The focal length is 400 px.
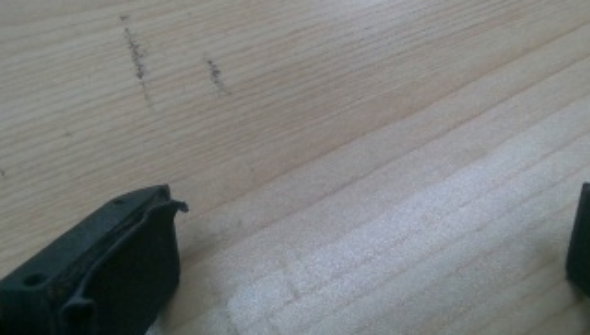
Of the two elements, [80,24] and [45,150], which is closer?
[45,150]

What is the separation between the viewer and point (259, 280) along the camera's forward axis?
9.7 cm

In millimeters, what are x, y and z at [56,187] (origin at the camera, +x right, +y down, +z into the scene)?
(-64, 6, 114)

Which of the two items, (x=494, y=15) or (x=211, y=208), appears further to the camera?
(x=494, y=15)

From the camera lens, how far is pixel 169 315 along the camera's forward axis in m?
0.096

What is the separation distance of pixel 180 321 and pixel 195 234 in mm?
21

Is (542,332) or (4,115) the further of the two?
(4,115)

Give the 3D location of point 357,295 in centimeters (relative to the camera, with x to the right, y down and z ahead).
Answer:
(1.5, 3.0, 9.4)

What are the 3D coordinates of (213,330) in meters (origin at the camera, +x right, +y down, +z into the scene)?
(-0.019, 0.038, 0.093)

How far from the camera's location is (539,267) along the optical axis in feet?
0.304

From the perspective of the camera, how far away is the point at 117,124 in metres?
0.122

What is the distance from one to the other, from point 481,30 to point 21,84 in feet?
0.485

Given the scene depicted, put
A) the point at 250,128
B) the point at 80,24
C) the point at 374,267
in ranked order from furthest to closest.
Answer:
the point at 80,24 > the point at 250,128 > the point at 374,267

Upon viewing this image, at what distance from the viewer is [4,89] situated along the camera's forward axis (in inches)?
5.19

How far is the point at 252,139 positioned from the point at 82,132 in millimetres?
50

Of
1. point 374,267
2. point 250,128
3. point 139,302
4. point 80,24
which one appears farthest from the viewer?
point 80,24

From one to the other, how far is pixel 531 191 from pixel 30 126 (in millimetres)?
144

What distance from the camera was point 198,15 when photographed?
0.141 meters

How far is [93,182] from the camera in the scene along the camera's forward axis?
114 millimetres

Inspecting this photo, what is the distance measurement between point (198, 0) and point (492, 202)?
0.383 ft

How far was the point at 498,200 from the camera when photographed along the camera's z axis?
101 millimetres

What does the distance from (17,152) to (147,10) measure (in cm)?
6.2

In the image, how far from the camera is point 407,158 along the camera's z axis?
109 mm
